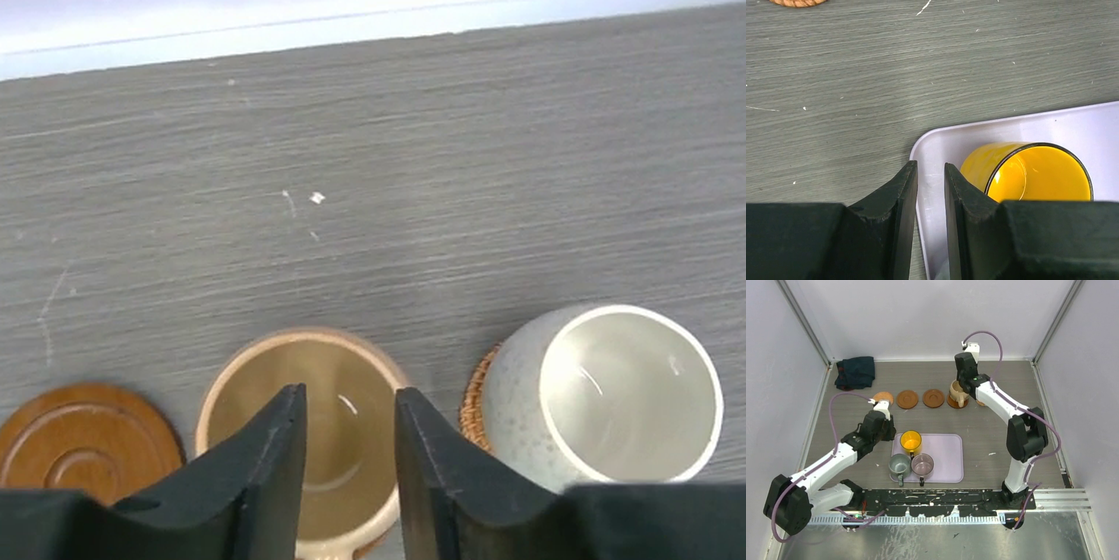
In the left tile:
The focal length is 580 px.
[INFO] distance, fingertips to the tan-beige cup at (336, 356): 10.1 cm
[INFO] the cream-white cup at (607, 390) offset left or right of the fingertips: 13.7 cm right
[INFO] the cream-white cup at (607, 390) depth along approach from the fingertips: 9.2 cm
